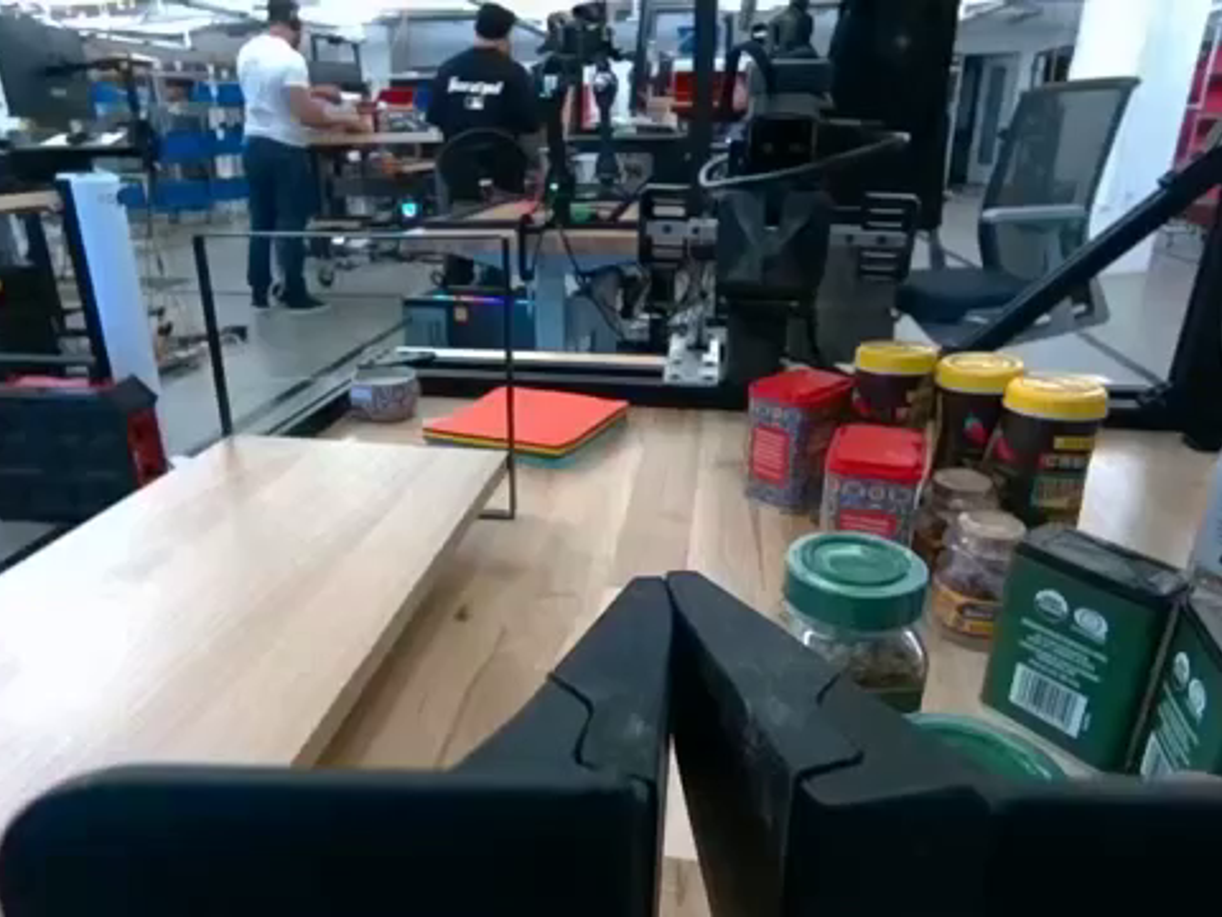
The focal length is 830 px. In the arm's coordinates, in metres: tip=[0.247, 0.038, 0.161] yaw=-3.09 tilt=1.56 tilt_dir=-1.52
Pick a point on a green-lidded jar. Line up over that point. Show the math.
Green-lidded jar: at (856, 576)
Where the gripper would land: below the image
Offset right in the image ≈ 0.074 m
Offset up in the image ≈ 0.133 m
Image right, in the arm's axes = (cos(yaw), sin(yaw)) = (cos(-3.09), sin(-3.09)) = (-0.999, -0.052)
Image up, in the arm's axes = (-sin(yaw), cos(yaw)) = (0.052, -0.999)
Move = offset right × image right + offset up × image up = 0.074 × (-0.999, -0.052) + 0.133 × (0.052, -0.999) = (-0.067, -0.137) m
New position = tip + move = (0.247, 0.038) + (-0.067, -0.137) = (0.180, -0.099) m
Length of the move = √((-0.067)² + (-0.137)²) = 0.153 m
Lined up before moving (within 0.02 m)? 0.153 ≥ 0.02, so no
